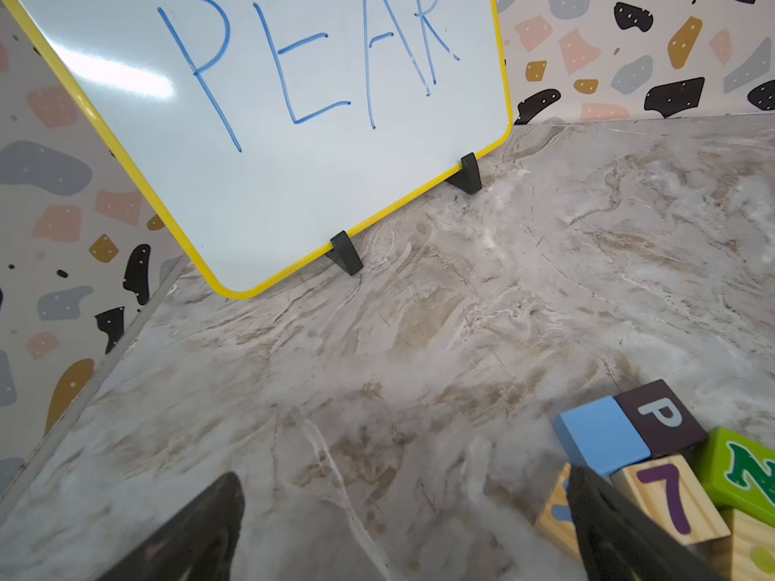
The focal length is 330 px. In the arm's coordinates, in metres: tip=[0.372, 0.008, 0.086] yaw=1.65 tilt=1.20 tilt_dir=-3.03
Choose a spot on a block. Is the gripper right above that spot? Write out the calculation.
Block: at (751, 479)
Where the gripper would land: (421, 533)
Error right in the picture ≈ 0.140 m
Error up in the picture ≈ 0.013 m
Picture right, in the arm's axes = (cos(yaw), sin(yaw)) = (cos(1.65), sin(1.65)) = (-0.079, 0.997)
Picture up, in the arm's axes = (-sin(yaw), cos(yaw)) = (-0.997, -0.079)
Move = error right × picture right + error up × picture up = 0.140 × (-0.079, 0.997) + 0.013 × (-0.997, -0.079) = (-0.024, 0.139) m
New position = tip + move = (0.372, 0.008) + (-0.024, 0.139) = (0.348, 0.147) m
Distance to move = √((-0.024)² + 0.139²) = 0.141 m
Lined up (within 0.02 m)? 0.141 ≥ 0.02, so no
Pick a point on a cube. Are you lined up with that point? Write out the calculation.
Cube: at (660, 485)
Where the gripper would land: (421, 533)
Error right in the picture ≈ 0.106 m
Error up in the picture ≈ 0.013 m
Picture right, in the arm's axes = (cos(yaw), sin(yaw)) = (cos(1.65), sin(1.65)) = (-0.079, 0.997)
Picture up, in the arm's axes = (-sin(yaw), cos(yaw)) = (-0.997, -0.079)
Move = error right × picture right + error up × picture up = 0.106 × (-0.079, 0.997) + 0.013 × (-0.997, -0.079) = (-0.021, 0.105) m
New position = tip + move = (0.372, 0.008) + (-0.021, 0.105) = (0.351, 0.113) m
Distance to move = √((-0.021)² + 0.105²) = 0.107 m
Lined up (within 0.02 m)? 0.107 ≥ 0.02, so no
